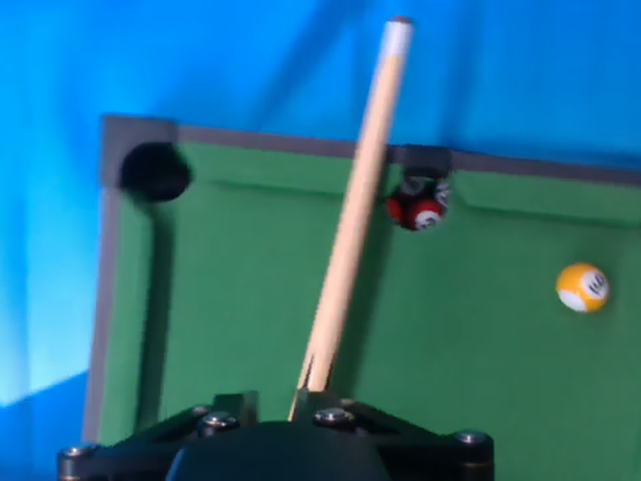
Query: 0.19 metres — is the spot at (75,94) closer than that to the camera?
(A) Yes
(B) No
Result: (B) No
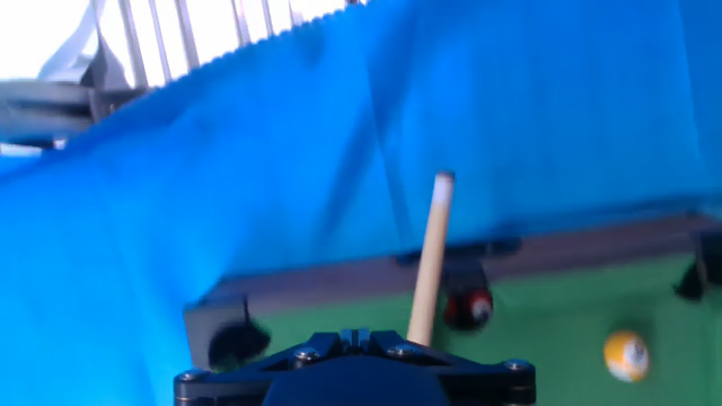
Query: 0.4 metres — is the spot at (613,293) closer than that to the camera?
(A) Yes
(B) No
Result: (A) Yes
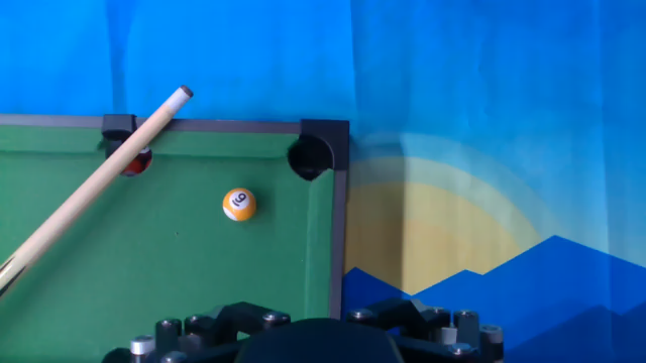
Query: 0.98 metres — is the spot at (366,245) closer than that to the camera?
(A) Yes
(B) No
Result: (A) Yes
